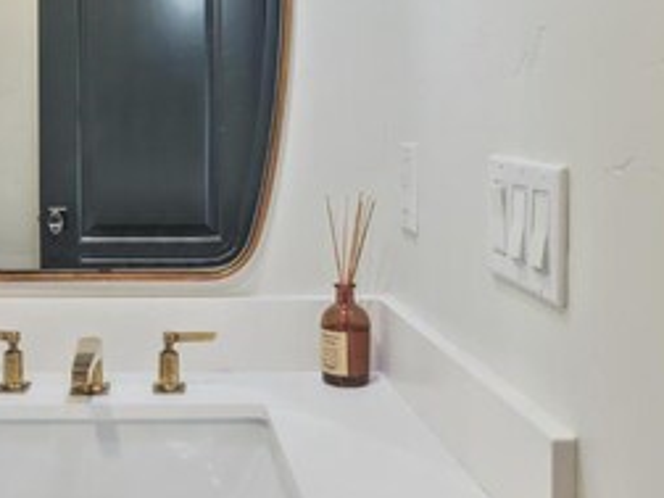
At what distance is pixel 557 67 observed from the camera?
0.86 metres

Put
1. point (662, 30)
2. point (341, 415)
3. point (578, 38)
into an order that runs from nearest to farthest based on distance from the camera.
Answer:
1. point (662, 30)
2. point (578, 38)
3. point (341, 415)

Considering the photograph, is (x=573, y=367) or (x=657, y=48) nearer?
(x=657, y=48)

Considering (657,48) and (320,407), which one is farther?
(320,407)

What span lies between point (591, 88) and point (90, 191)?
0.76 metres

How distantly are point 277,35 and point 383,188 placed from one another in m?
0.26

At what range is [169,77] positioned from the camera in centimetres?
135

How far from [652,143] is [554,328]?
0.71 ft

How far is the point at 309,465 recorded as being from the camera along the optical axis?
106 centimetres

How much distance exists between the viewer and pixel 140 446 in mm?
1236

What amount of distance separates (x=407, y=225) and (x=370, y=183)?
0.40 ft

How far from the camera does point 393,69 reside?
1382 mm

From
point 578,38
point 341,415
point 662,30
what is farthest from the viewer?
point 341,415

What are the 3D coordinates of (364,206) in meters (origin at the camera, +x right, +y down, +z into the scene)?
(0.04, -0.06, 1.44)

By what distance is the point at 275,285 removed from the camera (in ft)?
4.71

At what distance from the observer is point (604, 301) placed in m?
0.79

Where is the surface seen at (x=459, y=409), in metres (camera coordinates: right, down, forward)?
(0.12, 0.16, 1.07)

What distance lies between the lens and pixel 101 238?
4.48 ft

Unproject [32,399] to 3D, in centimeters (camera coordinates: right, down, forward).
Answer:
(-37, 19, 125)

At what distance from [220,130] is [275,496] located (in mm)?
495

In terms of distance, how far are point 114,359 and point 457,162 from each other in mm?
551

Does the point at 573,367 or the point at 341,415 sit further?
the point at 341,415

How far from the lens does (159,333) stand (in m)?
1.38
